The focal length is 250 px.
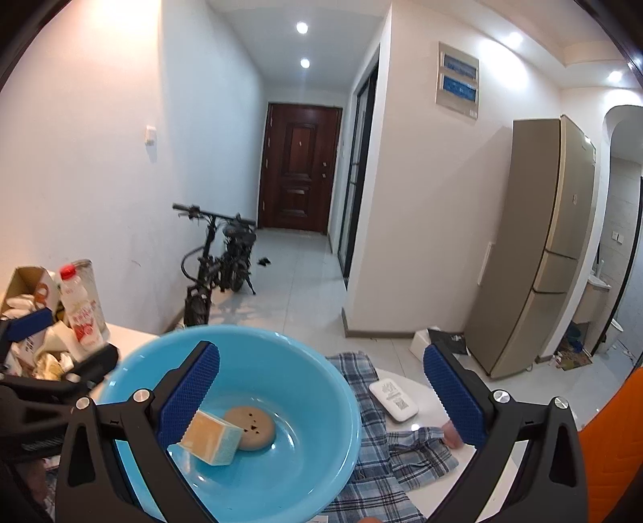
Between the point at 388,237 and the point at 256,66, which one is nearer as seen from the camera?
the point at 388,237

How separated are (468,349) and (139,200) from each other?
7.778 ft

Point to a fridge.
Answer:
[539, 250]

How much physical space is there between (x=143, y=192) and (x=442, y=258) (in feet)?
6.022

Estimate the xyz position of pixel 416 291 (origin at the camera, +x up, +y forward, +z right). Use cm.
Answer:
(-13.7, 157.7, 64.2)

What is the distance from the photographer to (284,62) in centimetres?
213.5

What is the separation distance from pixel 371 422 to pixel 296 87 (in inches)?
163.12

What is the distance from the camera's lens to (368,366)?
1.521 feet

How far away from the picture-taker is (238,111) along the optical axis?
2107mm

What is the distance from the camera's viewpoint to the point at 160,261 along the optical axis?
1299 mm

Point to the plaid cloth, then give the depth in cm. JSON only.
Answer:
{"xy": [402, 454], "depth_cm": 27.6}

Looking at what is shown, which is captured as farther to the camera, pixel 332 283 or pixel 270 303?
pixel 332 283

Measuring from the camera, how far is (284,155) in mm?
3518

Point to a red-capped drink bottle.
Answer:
(80, 309)

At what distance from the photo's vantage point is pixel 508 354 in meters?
1.193

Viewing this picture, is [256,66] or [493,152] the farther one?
[256,66]

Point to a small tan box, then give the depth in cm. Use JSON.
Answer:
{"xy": [211, 438], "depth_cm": 21.5}

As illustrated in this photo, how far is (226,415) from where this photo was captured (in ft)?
0.981

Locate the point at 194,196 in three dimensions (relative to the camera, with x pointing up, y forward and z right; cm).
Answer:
(56.8, 164.2, -97.2)

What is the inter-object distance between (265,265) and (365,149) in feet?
5.314

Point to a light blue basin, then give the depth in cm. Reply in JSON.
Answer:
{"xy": [314, 374], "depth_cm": 30.2}

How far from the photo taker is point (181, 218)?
148.9 cm
